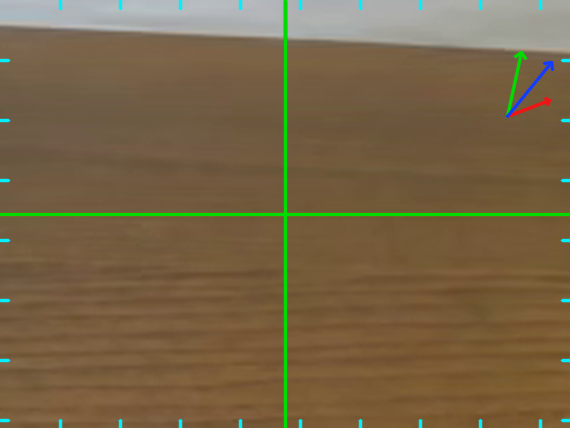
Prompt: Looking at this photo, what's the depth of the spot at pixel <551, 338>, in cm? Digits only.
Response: 39.9

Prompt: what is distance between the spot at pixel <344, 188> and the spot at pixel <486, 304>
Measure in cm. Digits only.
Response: 10.5

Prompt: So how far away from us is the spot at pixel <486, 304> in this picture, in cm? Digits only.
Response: 41.4

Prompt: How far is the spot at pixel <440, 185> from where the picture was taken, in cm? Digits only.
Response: 49.7

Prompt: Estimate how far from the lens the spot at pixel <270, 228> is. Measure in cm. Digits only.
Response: 44.8

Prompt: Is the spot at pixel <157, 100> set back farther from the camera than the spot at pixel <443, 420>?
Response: Yes

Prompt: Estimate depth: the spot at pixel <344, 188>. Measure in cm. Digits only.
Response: 48.5

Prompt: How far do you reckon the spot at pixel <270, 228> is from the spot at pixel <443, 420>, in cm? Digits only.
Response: 13.6

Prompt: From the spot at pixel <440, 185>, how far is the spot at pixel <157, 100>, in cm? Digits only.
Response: 17.3

